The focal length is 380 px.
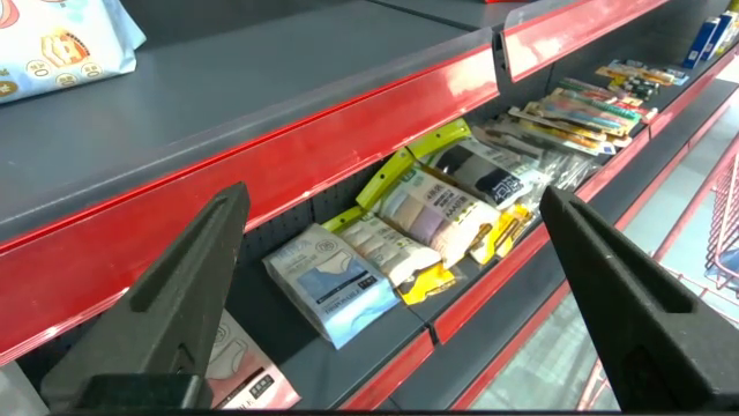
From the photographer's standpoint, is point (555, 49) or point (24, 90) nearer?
point (24, 90)

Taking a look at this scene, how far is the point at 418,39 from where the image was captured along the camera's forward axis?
0.272 meters

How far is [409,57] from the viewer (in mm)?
242

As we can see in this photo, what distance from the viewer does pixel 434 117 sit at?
0.262 m

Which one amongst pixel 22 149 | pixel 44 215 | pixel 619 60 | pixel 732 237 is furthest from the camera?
pixel 619 60

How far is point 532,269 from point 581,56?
0.685 metres

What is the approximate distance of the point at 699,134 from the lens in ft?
5.358

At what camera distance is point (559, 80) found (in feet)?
3.750

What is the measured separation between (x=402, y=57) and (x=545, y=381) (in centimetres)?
106.2

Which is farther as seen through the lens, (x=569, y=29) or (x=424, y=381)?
(x=424, y=381)

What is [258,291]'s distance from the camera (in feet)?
2.005

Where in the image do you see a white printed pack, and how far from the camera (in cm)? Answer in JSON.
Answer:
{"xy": [59, 46], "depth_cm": 21.1}

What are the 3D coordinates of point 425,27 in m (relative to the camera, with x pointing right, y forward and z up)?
(0.045, 0.295, 0.146)

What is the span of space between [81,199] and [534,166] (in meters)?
0.776

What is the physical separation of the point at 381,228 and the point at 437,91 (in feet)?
1.460

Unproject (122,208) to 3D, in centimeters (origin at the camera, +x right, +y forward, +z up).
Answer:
(-10.4, 15.9, 0.2)

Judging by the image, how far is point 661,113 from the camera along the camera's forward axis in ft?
3.388

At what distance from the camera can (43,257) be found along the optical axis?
0.146 metres
